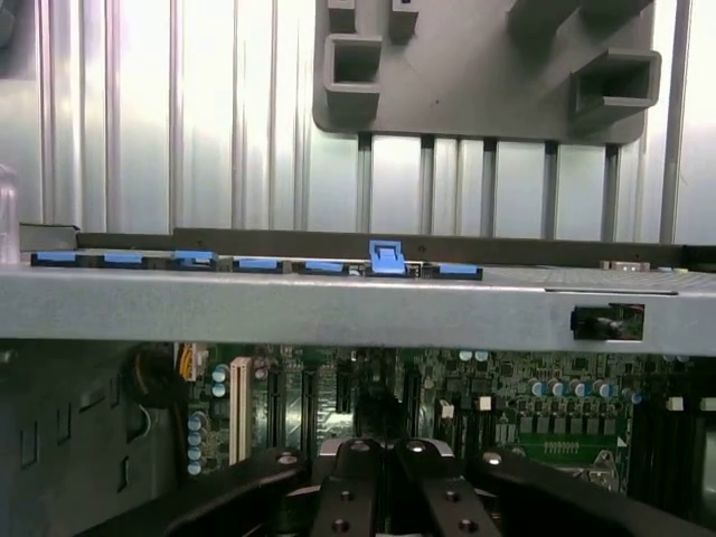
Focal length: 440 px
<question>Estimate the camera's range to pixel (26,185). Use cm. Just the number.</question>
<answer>27.3</answer>
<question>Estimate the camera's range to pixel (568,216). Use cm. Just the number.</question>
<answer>28.4</answer>
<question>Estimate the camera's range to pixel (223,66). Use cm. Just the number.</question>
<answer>27.3</answer>
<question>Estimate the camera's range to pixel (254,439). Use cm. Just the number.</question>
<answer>26.7</answer>
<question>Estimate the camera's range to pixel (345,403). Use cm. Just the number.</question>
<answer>26.7</answer>
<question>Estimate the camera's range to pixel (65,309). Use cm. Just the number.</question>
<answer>11.1</answer>
